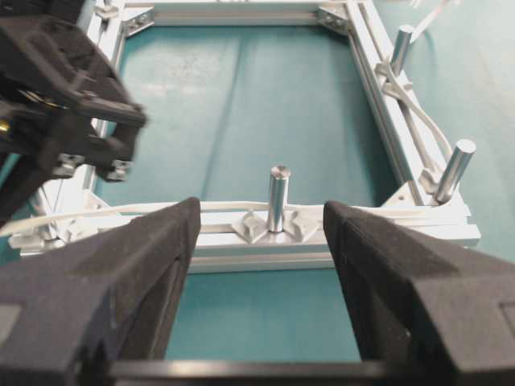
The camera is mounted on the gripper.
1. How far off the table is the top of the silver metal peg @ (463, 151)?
Measured up from the table, the highest point of the silver metal peg @ (463, 151) is at 80 mm.
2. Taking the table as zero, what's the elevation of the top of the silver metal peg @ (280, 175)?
Measured up from the table, the highest point of the silver metal peg @ (280, 175) is at 81 mm.
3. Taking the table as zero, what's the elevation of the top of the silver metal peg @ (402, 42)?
Measured up from the table, the highest point of the silver metal peg @ (402, 42) is at 79 mm.
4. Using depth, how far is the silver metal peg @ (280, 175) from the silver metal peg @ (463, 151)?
The distance separating the silver metal peg @ (280, 175) and the silver metal peg @ (463, 151) is roughly 118 mm.
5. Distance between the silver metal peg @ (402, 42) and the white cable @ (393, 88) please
The actual distance between the silver metal peg @ (402, 42) and the white cable @ (393, 88) is close to 40 mm.
